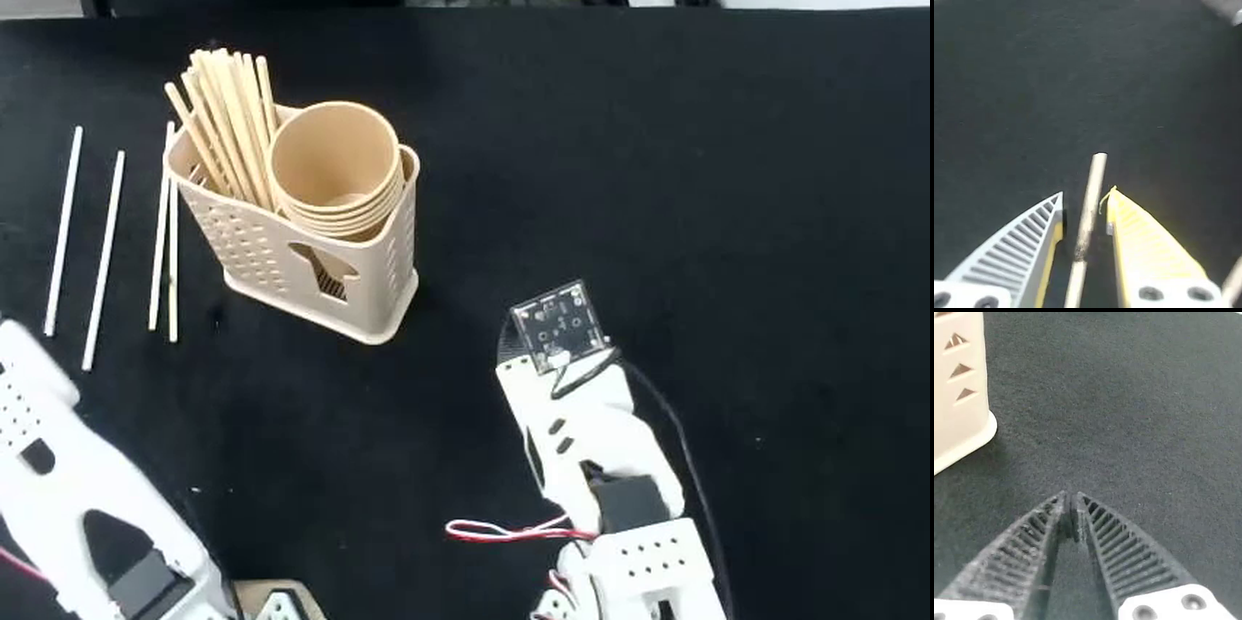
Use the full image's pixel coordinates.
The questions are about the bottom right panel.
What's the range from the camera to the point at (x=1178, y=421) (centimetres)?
Roughly 25.6 centimeters
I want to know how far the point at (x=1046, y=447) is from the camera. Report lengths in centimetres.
Roughly 21.8 centimeters
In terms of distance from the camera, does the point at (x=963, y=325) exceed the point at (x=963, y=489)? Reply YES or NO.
NO
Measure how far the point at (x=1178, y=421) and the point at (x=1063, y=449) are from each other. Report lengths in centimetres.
Roughly 10.0 centimeters
